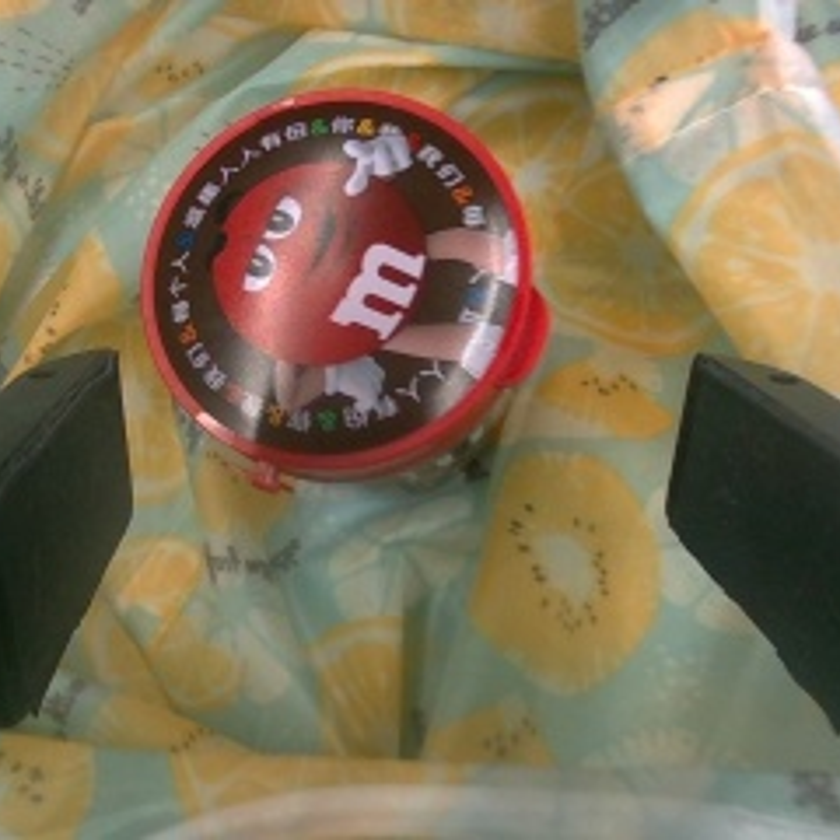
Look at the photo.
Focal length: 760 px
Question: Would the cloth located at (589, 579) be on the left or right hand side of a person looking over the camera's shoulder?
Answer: Right.

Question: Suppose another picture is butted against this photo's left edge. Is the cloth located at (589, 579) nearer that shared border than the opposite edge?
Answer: No.

